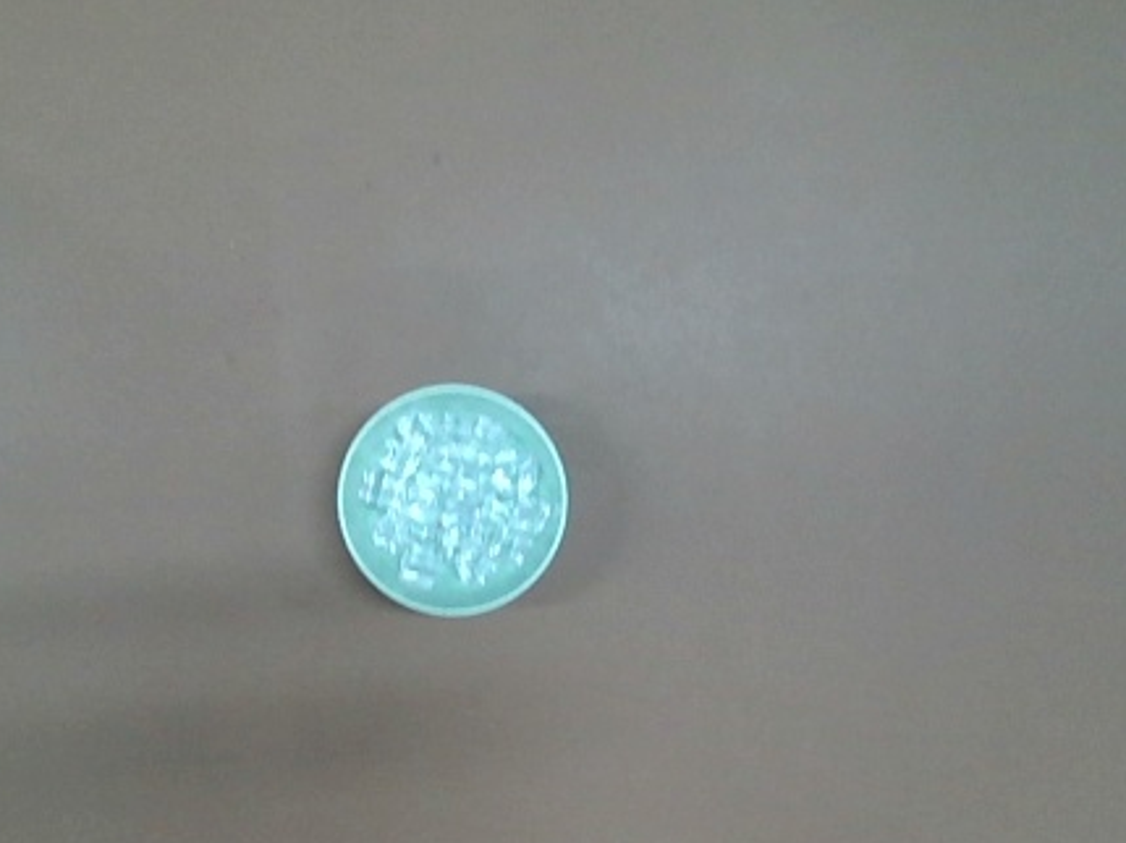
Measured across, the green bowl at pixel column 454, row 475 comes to 0.136 m.
